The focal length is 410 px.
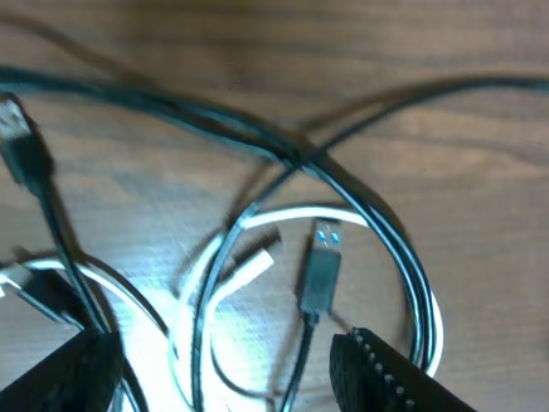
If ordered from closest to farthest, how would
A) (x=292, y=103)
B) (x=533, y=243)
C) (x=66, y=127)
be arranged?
(x=66, y=127), (x=292, y=103), (x=533, y=243)

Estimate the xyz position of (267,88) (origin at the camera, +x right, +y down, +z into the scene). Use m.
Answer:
(-0.003, -0.048, 0.170)

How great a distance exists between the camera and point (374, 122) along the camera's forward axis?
7.26 inches

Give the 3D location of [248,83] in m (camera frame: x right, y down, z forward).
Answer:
(-0.011, -0.050, 0.167)

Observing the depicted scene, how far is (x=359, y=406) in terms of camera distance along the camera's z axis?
85 mm

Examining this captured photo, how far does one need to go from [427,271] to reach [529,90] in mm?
95

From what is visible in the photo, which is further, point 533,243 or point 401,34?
point 533,243

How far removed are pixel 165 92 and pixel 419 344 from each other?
16.8cm

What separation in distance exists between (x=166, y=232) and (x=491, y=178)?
15.4 cm

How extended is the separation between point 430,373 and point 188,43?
0.19m

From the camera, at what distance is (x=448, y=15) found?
184mm

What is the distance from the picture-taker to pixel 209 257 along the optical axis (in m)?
0.18

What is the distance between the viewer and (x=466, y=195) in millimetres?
203

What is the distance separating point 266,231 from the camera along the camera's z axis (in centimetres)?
18.1

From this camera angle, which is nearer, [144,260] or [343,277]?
[144,260]

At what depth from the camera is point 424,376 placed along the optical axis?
0.07 meters

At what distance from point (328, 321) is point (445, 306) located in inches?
2.41

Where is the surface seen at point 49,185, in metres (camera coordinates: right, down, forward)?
(-0.090, -0.008, 0.154)

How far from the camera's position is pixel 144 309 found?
0.17 meters

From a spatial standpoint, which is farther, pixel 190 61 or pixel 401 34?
pixel 401 34

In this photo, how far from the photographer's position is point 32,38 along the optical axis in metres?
0.14

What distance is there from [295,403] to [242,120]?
13.9 cm

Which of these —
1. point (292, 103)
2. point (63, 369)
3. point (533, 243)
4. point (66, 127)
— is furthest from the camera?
point (533, 243)
